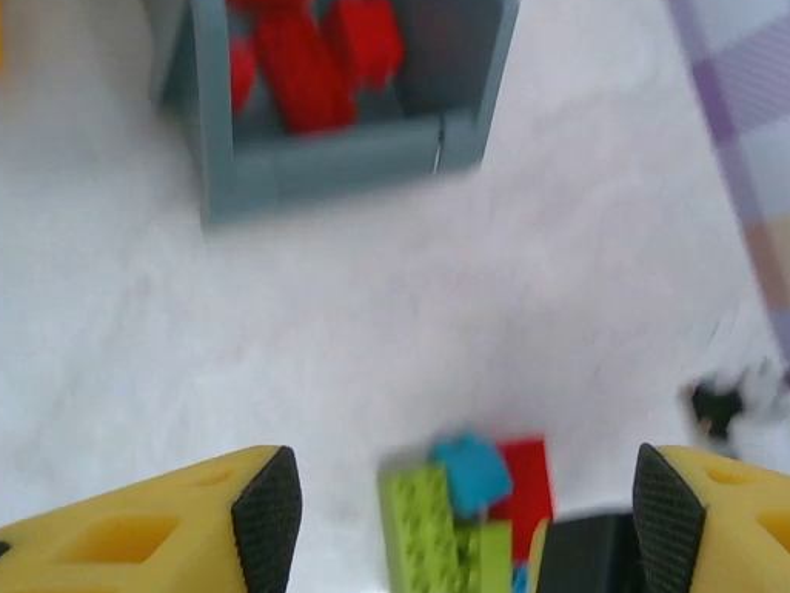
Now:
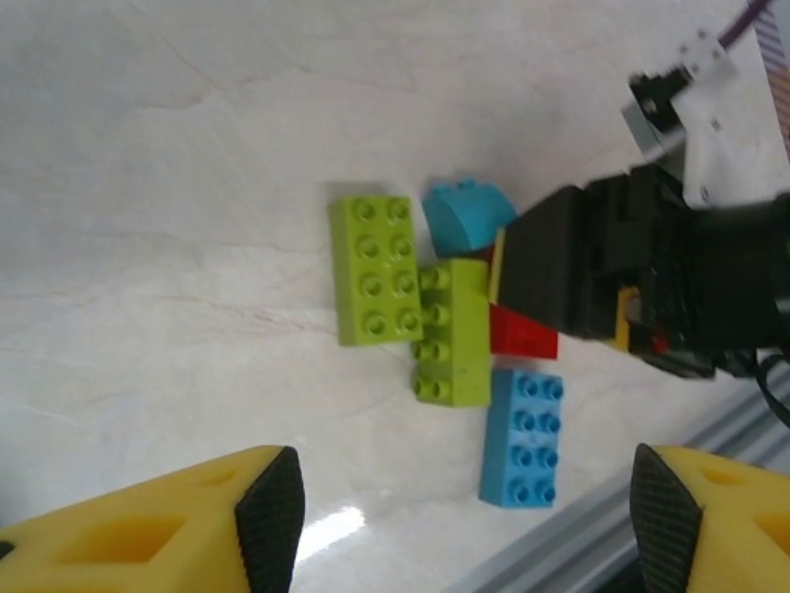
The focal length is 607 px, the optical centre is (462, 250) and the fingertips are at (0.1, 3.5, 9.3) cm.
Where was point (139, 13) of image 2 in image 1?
[194, 293]
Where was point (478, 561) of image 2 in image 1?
out of view
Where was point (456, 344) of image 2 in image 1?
out of view
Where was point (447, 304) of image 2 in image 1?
[476, 566]
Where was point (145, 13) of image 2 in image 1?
[199, 292]
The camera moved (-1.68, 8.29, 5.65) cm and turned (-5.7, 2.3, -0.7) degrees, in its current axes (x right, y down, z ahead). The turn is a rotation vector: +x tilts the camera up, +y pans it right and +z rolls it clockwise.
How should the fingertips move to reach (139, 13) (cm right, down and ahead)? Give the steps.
Match in image 1: (194, 293)
Lens distortion: small
Without the rotation = (194, 293) rotated by (5.7, -2.3, 0.7) degrees = (165, 229)
Shift in y = 229 - 13 = 216 px
Pixels from centre = 229 - 250 = -21 px
Depth = (focal length * move down - pixels from centre * move ahead) / shift = (607 * 8.29 - (-21) * 5.65) / 216 = (5032.03 - (-118.65)) / 216 = 5150.68 / 216 = 23.8 cm
Right of the camera: about -12.8 cm
Down from the camera: about -9.4 cm
Offset = (right, down, depth) - fingertips = (-12.8, -9.4, 23.8) - (0.1, 3.5, 9.3) = (-12.9, -12.9, 14.5) cm
Would the fingertips close on that exact spot? no
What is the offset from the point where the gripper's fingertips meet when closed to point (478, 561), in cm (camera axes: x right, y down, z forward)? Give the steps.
Match in image 1: out of view, so can't triangulate
Depth by eye: about 28.7 cm
Right of the camera: about 0.8 cm
Down from the camera: about 14.9 cm
Offset = (right, down, depth) - fingertips = (0.8, 14.9, 28.7) - (0.1, 3.5, 9.3) = (0.7, 11.4, 19.4) cm
Would the fingertips close on that exact spot? no
